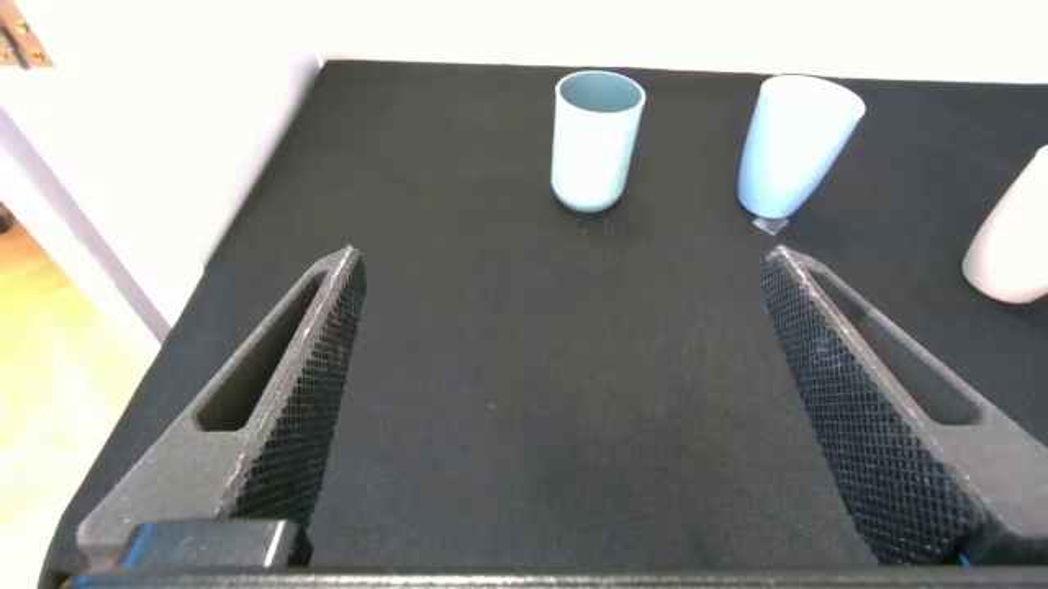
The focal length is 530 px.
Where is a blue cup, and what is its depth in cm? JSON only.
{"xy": [799, 146], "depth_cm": 40.9}
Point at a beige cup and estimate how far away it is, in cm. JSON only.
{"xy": [1012, 246], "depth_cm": 38.4}
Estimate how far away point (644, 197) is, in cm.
49.5
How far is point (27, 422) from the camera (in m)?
1.13
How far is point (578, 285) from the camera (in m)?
0.42
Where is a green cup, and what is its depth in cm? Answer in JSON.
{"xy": [596, 139], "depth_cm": 41.2}
